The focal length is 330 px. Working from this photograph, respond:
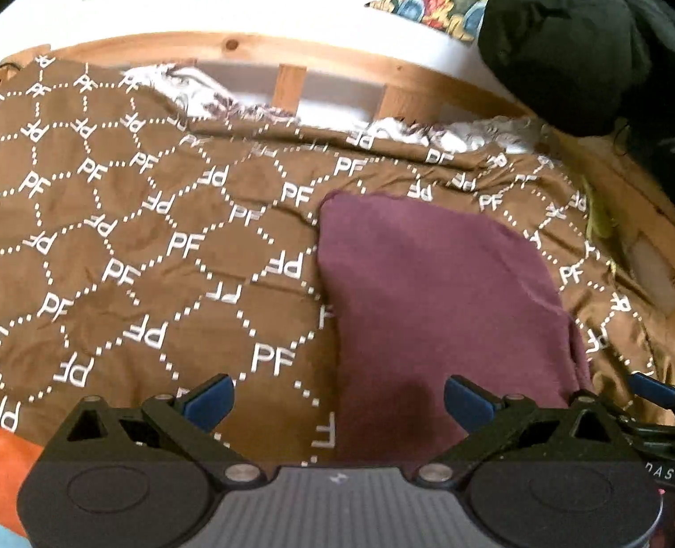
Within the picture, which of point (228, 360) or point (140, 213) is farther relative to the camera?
point (140, 213)

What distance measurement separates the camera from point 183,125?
39.1 cm

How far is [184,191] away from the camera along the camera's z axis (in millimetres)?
336

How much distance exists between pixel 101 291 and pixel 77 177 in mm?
153

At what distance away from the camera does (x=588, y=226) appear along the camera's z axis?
38.6cm

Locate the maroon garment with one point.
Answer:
[438,296]

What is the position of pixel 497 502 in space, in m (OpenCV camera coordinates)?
(0.029, 0.040, 0.043)

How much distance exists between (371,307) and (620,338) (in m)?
0.280

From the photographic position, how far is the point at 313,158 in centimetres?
37.5

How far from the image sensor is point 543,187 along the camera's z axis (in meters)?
0.397

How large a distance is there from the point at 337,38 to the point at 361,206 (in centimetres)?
39.6

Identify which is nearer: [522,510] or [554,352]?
[522,510]

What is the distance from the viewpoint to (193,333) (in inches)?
9.32

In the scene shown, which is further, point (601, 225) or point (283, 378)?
point (601, 225)

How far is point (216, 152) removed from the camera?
36.3 cm

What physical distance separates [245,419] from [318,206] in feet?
0.760

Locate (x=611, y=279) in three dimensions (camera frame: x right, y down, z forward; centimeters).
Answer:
(35.7, 0.0, 32.0)

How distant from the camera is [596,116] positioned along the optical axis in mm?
312
